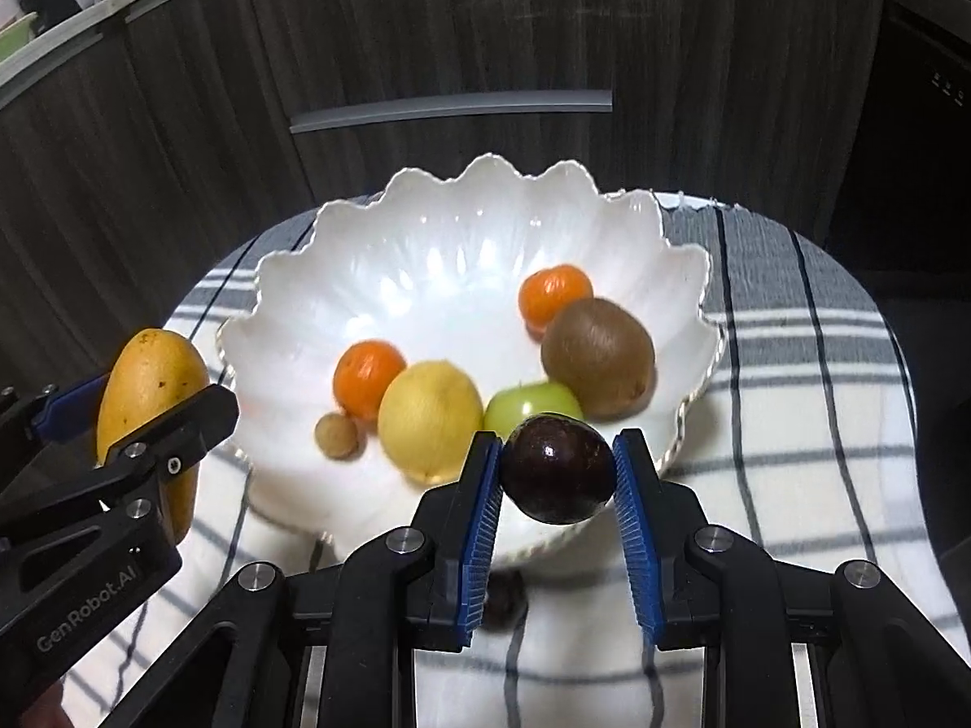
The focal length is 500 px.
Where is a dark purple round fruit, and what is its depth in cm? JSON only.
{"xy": [557, 470], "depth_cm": 10.4}
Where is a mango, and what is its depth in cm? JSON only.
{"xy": [150, 397], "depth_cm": 12.0}
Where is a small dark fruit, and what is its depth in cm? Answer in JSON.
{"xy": [505, 600], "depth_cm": 19.5}
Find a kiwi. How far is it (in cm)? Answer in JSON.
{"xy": [598, 356], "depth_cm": 24.3}
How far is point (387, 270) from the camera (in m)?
0.346
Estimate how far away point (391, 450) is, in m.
0.225
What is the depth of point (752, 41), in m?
0.621
